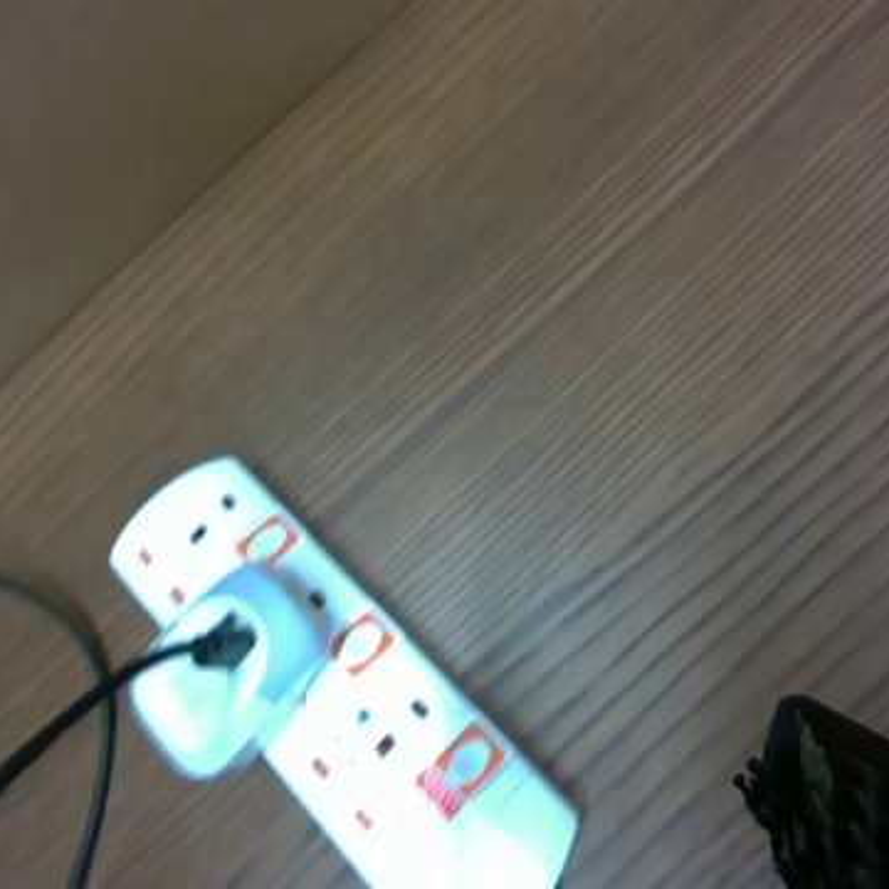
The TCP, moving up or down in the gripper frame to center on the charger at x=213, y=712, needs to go 12.3 centimeters down.
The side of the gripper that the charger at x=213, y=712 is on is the left.
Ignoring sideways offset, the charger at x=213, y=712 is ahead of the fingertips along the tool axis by 13.4 centimeters.
